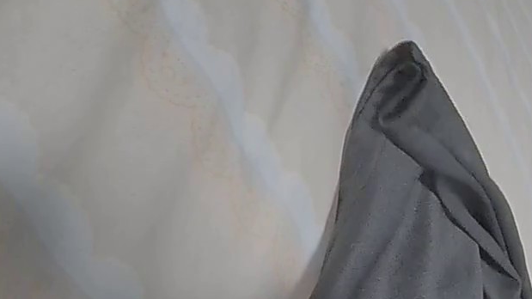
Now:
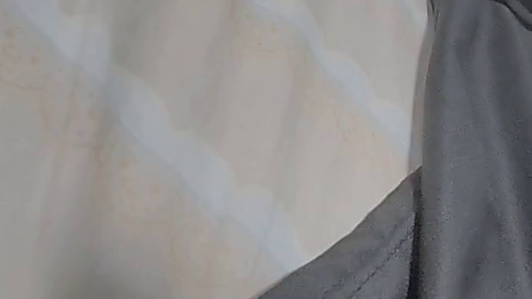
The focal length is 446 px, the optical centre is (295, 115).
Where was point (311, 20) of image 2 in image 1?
[133, 280]
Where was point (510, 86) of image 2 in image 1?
out of view
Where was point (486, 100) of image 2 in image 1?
out of view
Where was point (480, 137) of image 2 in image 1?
out of view
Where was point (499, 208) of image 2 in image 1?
out of view
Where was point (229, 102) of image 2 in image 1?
out of view
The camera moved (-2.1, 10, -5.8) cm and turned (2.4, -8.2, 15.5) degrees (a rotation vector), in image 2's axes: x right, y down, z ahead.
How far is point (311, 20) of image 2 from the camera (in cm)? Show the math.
In image 1: (133, 280)
Lens distortion: too large to triangulate
Depth ~ 18.0 cm
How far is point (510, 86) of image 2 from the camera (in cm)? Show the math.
In image 1: out of view, so can't triangulate
Depth ~ 23.1 cm
